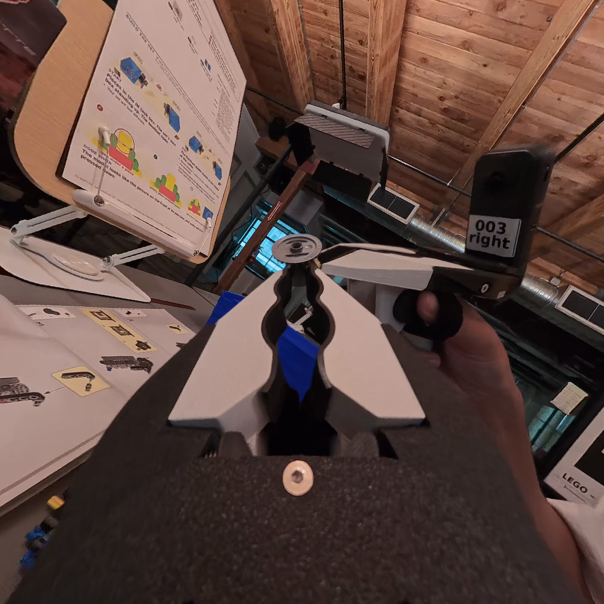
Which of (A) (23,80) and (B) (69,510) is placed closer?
(B) (69,510)

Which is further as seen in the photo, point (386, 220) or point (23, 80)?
point (386, 220)

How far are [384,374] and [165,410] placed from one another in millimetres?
62

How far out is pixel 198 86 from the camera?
450mm

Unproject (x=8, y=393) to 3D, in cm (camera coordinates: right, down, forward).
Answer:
(-20.1, 6.3, 17.4)

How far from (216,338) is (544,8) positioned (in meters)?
3.085

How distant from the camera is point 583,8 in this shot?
1.391m

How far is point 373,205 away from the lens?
3625mm

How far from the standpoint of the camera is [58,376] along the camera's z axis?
207mm

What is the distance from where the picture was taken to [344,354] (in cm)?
8.3

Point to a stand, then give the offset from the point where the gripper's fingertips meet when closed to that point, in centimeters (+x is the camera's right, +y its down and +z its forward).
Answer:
(39, 135), offset (-27.3, -15.8, 11.1)

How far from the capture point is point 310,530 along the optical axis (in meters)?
0.043

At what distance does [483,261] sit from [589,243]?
4.351m

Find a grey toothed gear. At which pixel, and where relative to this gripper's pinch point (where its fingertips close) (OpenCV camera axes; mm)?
(297, 252), offset (-3, -13, -12)

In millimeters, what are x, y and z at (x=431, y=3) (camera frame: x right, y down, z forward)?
(1054, -2427, 2063)

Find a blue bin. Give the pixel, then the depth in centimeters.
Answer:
[293,357], 50.9 centimeters

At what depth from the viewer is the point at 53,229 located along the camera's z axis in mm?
2299

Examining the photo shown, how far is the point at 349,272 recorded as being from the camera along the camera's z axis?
0.471 feet

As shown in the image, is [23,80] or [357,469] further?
[23,80]

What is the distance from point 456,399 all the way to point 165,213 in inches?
18.99
